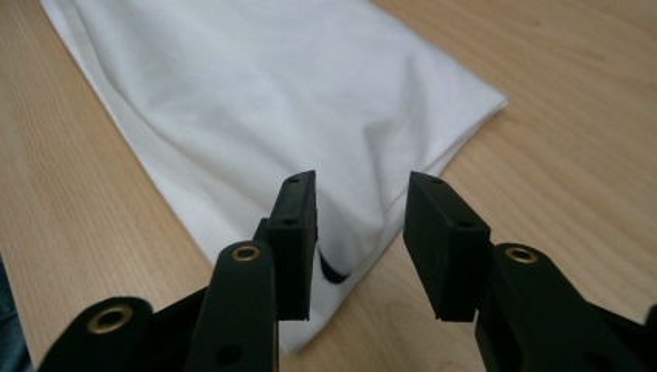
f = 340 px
The distance between the lens and the spot at (442, 205) is 0.081 metres.
From the camera's viewpoint, the farther of the spot at (332, 22) and the spot at (112, 183) is the spot at (332, 22).
In this photo, of the spot at (233, 251) and the spot at (251, 20), the one closer to the camera is the spot at (233, 251).
In the real scene, the spot at (332, 22) and the spot at (112, 183) are separated by 0.162 metres, point to point.
The distance of the spot at (509, 130) from the spot at (378, 196) is about 0.093 metres.
Straight-line distance, the spot at (233, 251) to the spot at (251, 20): 0.200 metres.
Of the spot at (509, 130) and the spot at (378, 196), the one sitting further away is the spot at (509, 130).
